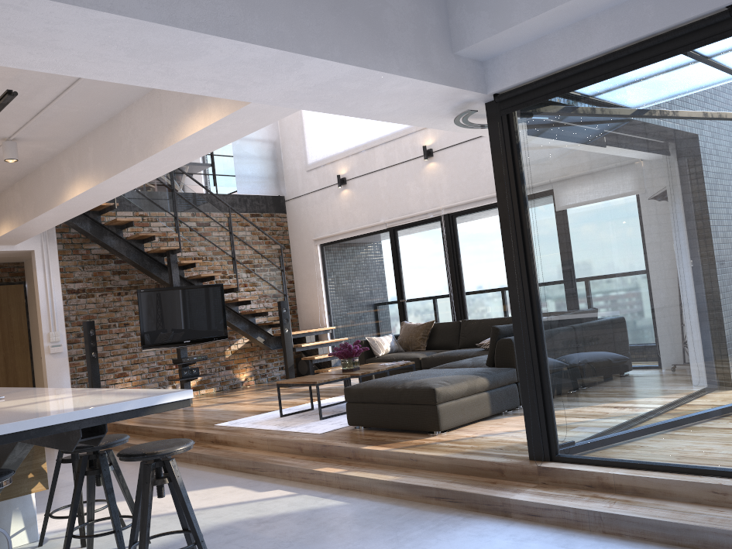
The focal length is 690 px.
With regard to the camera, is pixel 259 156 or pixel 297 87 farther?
pixel 259 156

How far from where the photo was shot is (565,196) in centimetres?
366

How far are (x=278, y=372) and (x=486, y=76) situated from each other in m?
7.78

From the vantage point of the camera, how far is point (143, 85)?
10.0 feet

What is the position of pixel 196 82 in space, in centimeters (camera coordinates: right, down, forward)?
(-76, -86, 309)

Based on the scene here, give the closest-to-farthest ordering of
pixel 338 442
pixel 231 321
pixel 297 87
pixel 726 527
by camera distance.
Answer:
pixel 726 527 → pixel 297 87 → pixel 338 442 → pixel 231 321

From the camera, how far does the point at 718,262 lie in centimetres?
311

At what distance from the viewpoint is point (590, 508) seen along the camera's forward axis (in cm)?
321

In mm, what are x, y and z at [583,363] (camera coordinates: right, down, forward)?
(1154, 472, 3626)

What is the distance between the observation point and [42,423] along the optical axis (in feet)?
8.06

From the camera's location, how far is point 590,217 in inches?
140

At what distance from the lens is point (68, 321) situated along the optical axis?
8733mm

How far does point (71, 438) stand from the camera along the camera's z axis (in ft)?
8.65

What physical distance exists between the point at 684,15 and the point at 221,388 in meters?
8.40

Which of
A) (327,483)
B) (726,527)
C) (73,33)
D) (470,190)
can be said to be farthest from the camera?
(470,190)

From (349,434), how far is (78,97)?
3160mm

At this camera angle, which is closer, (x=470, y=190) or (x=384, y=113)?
(x=384, y=113)

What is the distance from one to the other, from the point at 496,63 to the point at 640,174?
0.99m

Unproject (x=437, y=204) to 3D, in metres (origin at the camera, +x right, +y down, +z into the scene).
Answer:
(0.93, -0.91, 8.93)

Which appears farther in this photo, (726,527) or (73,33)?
(726,527)

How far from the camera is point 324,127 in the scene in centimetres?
1046

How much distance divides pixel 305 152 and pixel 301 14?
26.1ft

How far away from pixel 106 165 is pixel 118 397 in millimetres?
3134
